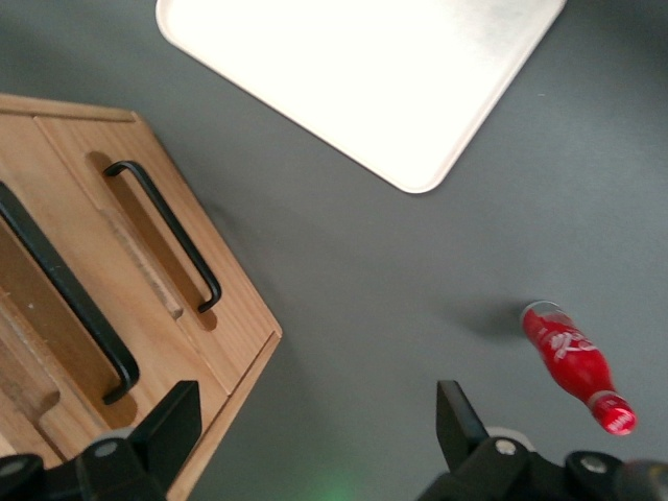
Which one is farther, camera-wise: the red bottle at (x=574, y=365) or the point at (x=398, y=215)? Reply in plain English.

The point at (x=398, y=215) is deeper.

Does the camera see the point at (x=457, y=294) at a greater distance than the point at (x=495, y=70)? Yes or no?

Yes.

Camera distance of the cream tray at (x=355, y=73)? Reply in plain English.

45.5 cm or so.

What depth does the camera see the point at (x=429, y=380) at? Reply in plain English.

Approximately 55.1 cm.

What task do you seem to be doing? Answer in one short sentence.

I may be about to pick up the red bottle or open a drawer, but nothing is being gripped yet.

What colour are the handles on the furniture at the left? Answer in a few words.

Black.

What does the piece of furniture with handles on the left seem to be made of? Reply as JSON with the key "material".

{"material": "wood"}

